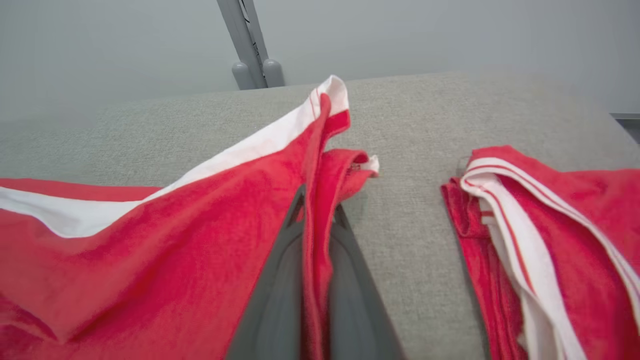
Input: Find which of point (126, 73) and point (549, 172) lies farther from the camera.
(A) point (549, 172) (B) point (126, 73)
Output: (B) point (126, 73)
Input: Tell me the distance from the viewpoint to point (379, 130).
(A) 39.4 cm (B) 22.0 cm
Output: (B) 22.0 cm
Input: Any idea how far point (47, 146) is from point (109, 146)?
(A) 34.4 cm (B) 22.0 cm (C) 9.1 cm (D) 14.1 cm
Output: (C) 9.1 cm
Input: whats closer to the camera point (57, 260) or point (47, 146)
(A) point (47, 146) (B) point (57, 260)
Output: (B) point (57, 260)
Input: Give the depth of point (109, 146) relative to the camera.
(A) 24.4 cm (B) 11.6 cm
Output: (A) 24.4 cm
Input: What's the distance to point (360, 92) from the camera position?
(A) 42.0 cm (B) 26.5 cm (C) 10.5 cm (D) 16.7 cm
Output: (B) 26.5 cm
